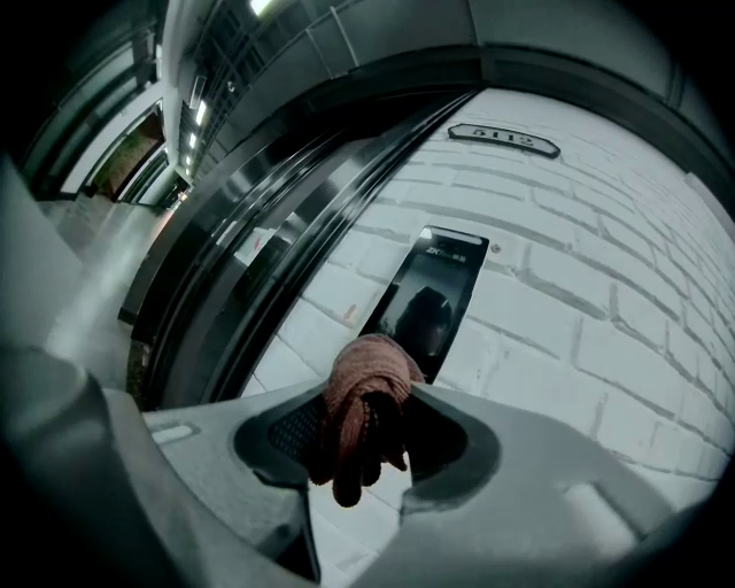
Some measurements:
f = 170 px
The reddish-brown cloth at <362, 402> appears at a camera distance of 0.07 m.
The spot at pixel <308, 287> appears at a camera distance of 0.23 m.
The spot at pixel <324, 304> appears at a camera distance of 0.21 m.
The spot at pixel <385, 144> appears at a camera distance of 0.29 m.
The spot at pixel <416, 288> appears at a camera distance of 0.15 m.
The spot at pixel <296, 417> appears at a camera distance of 0.06 m.
